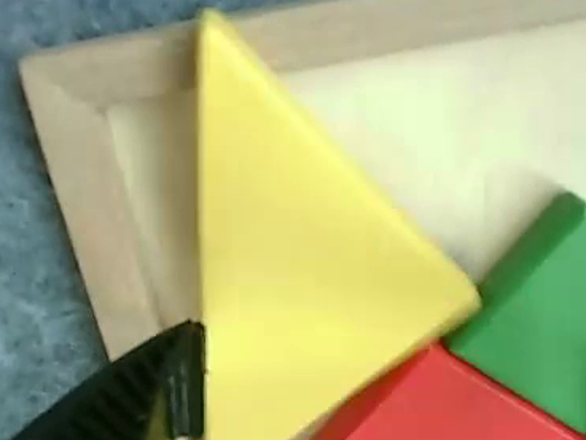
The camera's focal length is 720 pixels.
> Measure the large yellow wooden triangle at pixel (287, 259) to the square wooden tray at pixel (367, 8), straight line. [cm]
4.3
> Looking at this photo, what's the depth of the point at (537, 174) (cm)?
13.1
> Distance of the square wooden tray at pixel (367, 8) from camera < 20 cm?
Yep
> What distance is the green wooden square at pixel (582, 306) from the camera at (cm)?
13.3
